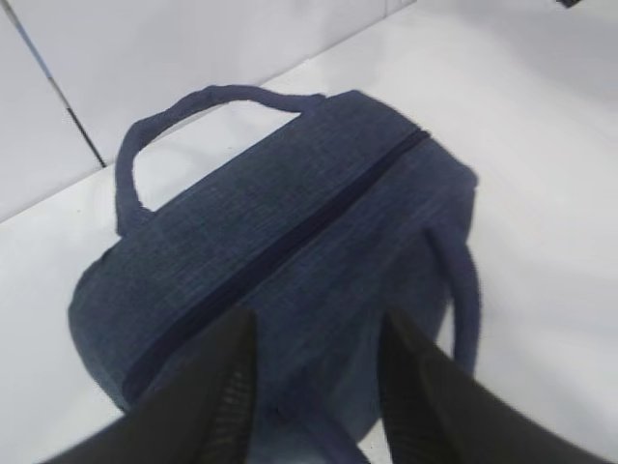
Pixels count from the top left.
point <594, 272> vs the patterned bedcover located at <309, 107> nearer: Can't see any patterned bedcover
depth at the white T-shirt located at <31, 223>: No white T-shirt in this image
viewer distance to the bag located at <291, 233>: 19.9 centimetres
